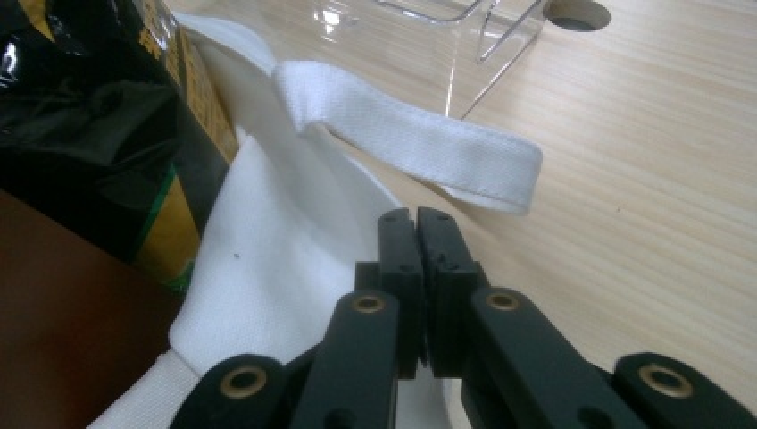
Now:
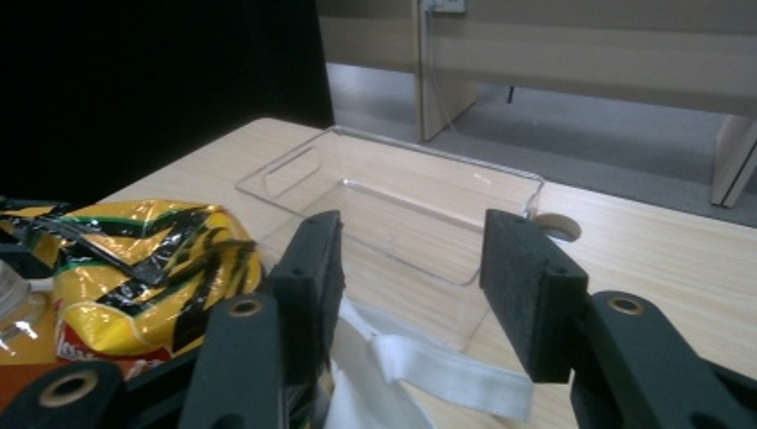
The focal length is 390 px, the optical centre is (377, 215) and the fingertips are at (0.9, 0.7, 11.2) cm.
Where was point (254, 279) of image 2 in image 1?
out of view
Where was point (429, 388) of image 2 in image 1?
[374, 150]
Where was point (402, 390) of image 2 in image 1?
[327, 145]
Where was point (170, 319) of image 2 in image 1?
out of view
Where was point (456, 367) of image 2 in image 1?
[423, 124]
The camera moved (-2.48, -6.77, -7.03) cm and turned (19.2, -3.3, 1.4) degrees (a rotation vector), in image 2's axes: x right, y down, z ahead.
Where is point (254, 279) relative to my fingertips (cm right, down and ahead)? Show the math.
In image 1: out of view, so can't triangulate
Depth ≈ 15.2 cm
Right of the camera = (x − centre x) × depth ÷ focal length = (254 − 377) × 15.2 ÷ 390 = -4.8 cm
Down from the camera = (y − centre y) × depth ÷ focal length = (279 − 215) × 15.2 ÷ 390 = 2.5 cm
From the fingertips = (right, down, depth) − fingertips = (-4.8, 2.5, 15.2) − (0.9, 0.7, 11.2) = (-5.7, 1.8, 4.0) cm
Between the fingers? no
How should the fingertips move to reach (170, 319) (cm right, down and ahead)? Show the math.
In image 1: out of view, so can't triangulate
Depth ≈ 14.1 cm
Right of the camera = (x − centre x) × depth ÷ focal length = (170 − 377) × 14.1 ÷ 390 = -7.5 cm
Down from the camera = (y − centre y) × depth ÷ focal length = (319 − 215) × 14.1 ÷ 390 = 3.8 cm
From the fingertips = (right, down, depth) − fingertips = (-7.5, 3.8, 14.1) − (0.9, 0.7, 11.2) = (-8.4, 3.1, 2.9) cm
Between the fingers? no
